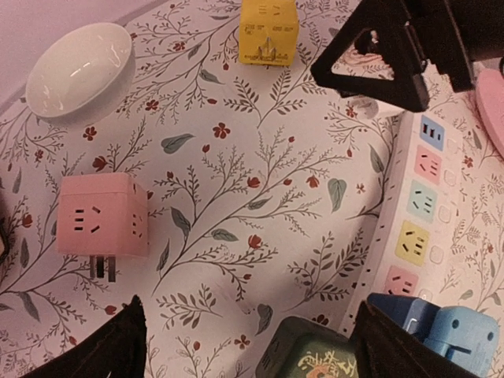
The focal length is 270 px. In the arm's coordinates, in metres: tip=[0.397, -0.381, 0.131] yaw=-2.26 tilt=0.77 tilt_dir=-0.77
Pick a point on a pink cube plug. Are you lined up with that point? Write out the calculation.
Pink cube plug: at (102, 212)
Where the gripper would land if it went straight down: (240, 295)
Error right in the picture ≈ -0.098 m
Error up in the picture ≈ 0.055 m
Picture right, in the arm's axes = (cos(yaw), sin(yaw)) = (cos(-2.26), sin(-2.26)) = (-0.636, -0.772)
Picture up, in the arm's axes = (-sin(yaw), cos(yaw)) = (0.772, -0.636)
Move = error right * picture right + error up * picture up = -0.098 * (-0.636, -0.772) + 0.055 * (0.772, -0.636) = (0.105, 0.041) m
Target = tip + move = (0.397, -0.381) + (0.105, 0.041) = (0.502, -0.340) m
Distance to move = sqrt(0.105^2 + 0.041^2) = 0.113 m
Lined up (within 0.02 m)? 0.113 >= 0.02, so no
